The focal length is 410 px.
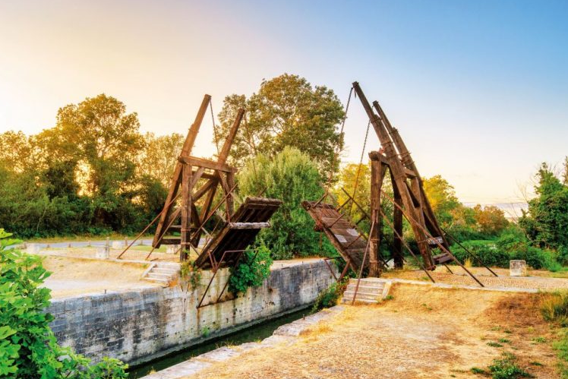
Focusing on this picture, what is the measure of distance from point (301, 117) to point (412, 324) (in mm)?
25157

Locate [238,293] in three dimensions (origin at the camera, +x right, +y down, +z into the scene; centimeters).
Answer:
(-175, 396, 1572)

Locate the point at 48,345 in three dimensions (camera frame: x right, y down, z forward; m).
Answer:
(-2.08, 1.38, 3.65)

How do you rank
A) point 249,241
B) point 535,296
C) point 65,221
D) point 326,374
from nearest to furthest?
point 326,374 < point 535,296 < point 249,241 < point 65,221

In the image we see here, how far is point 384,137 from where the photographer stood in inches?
579

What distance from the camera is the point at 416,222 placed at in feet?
45.3

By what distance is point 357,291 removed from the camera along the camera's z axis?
1254cm

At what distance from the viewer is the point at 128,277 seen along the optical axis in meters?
14.8

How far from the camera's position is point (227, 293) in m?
15.4

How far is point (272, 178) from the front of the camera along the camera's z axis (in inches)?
988

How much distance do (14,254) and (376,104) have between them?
44.7 ft

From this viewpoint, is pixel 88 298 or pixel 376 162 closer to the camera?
pixel 88 298

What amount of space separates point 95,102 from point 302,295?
27546 mm

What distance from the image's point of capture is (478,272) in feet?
55.8

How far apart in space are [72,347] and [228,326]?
20.8 feet

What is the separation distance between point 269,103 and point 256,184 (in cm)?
1059

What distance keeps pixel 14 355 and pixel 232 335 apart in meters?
13.0

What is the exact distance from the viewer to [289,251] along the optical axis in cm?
2451

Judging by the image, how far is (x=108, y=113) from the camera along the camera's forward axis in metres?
37.8

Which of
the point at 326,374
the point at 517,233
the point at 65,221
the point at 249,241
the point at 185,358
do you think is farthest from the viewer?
the point at 65,221

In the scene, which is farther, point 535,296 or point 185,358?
point 185,358

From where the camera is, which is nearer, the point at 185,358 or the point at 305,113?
the point at 185,358

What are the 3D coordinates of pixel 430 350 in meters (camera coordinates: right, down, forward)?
(2.82, 3.10, 7.92)
